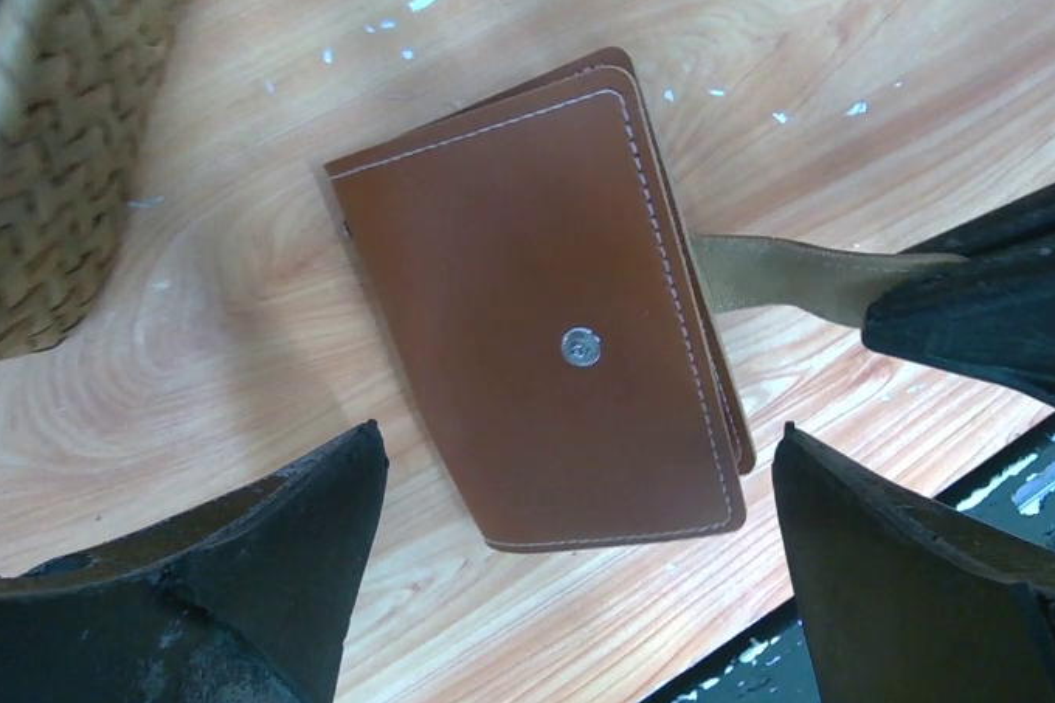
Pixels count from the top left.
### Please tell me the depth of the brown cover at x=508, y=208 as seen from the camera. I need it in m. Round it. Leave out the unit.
0.13

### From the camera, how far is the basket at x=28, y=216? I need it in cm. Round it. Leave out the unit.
10

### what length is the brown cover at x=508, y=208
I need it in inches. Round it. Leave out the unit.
4

